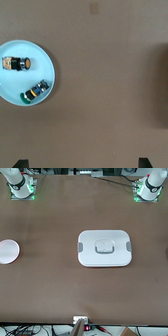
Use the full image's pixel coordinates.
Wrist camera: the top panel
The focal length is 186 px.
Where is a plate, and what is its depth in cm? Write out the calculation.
Pixel: (4, 81)
Edges: (22, 40), (22, 106)
Size in the image = 106 - 40 = 66 px
Actual size ≈ 18.5 cm
Depth = focal length * actual size / size in the image = 186 * 18.5 / 66 = 52.1 cm
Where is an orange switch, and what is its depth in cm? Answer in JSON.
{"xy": [17, 63], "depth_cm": 49.6}
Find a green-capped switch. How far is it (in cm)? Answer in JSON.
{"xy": [35, 92], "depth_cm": 51.0}
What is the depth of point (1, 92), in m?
0.535
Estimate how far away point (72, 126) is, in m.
0.569
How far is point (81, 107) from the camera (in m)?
0.556
